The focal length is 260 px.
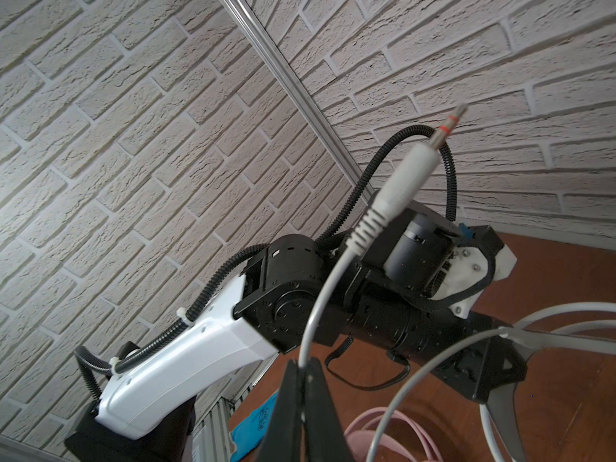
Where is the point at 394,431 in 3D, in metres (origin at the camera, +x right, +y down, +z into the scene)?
(0.138, 0.301, 0.426)

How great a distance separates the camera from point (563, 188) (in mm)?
426

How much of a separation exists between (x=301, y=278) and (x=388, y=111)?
1.632ft

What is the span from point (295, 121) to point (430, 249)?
62.8 cm

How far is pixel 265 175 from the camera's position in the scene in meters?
0.713

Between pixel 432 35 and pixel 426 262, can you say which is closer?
pixel 426 262

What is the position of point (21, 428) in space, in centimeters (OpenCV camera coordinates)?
(-64.7, 41.8, 57.7)

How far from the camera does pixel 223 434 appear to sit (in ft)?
2.143

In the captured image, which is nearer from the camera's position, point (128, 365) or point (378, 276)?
point (378, 276)

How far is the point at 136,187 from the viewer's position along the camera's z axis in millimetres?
585

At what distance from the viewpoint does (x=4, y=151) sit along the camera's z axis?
48.4 cm

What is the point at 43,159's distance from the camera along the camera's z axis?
0.510 metres

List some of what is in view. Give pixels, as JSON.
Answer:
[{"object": "jack plug", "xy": [411, 172]}, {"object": "white cable", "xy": [314, 312]}]

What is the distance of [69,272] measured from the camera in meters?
0.561

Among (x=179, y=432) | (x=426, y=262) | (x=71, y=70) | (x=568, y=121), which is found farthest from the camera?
(x=71, y=70)

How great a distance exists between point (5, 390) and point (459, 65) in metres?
1.062

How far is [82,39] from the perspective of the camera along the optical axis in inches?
19.92

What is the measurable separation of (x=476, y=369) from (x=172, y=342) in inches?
10.11
